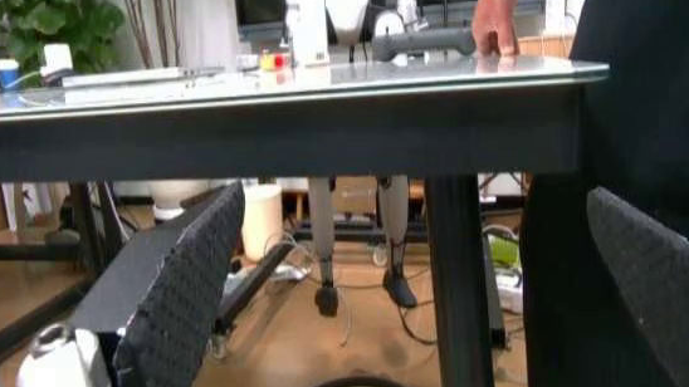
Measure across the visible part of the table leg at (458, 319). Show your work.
Actual span ≈ 4.1 cm
Opposite edges: (437, 321), (487, 317)
Span in the image = √((487 - 437)² + (321 - 317)²) = 50 px
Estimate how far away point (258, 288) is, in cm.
164.4
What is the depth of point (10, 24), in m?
2.368
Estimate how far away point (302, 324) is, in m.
1.638
